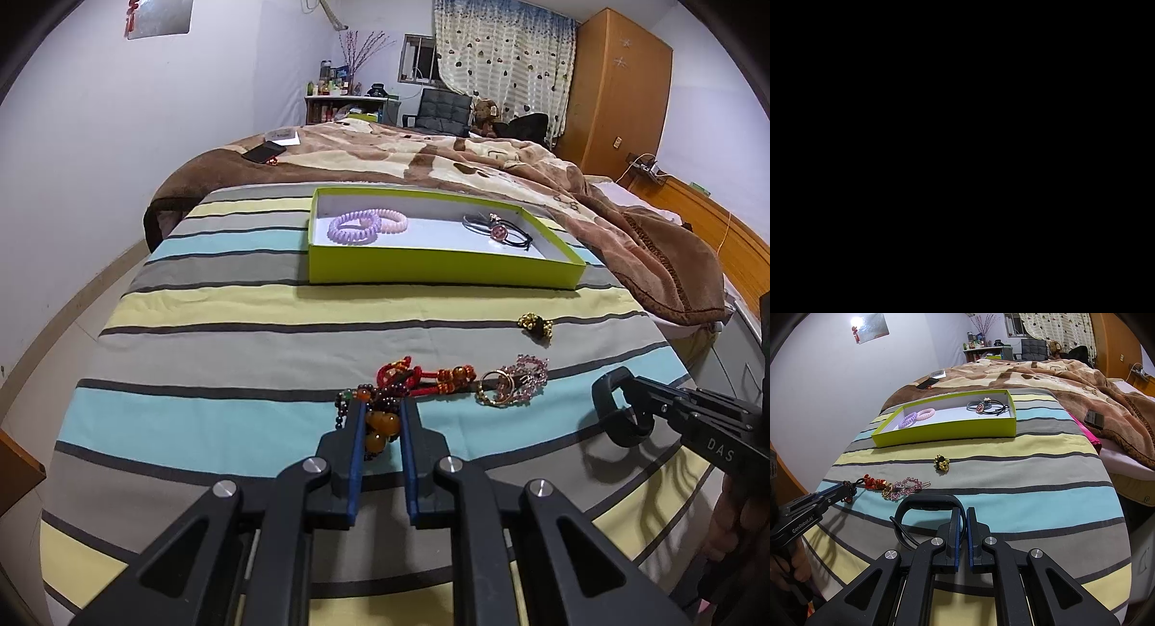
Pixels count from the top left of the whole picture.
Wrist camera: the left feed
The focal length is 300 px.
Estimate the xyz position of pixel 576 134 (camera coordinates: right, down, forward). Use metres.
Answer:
(1.455, -1.471, 1.483)

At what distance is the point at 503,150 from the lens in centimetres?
117.1

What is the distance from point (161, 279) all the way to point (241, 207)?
0.546ft

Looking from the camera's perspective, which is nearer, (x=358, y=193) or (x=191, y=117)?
(x=358, y=193)

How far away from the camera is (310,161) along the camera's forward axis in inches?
28.81

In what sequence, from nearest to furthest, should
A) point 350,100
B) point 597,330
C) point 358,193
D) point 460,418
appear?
point 460,418 < point 597,330 < point 358,193 < point 350,100

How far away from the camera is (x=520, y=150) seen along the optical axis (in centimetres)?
115.2

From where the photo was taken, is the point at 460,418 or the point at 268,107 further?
the point at 268,107

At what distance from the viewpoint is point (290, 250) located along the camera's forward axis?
10.43 inches

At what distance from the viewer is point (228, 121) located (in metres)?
1.313

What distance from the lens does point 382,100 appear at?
1851 millimetres

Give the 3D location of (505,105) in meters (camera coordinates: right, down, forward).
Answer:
(1.085, -1.970, 1.857)

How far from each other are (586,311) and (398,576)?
0.283 m

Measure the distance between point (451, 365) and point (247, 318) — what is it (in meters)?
0.142

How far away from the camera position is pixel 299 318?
0.200 meters

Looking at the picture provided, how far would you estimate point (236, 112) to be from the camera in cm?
133.1

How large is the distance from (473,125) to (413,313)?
8.567 feet
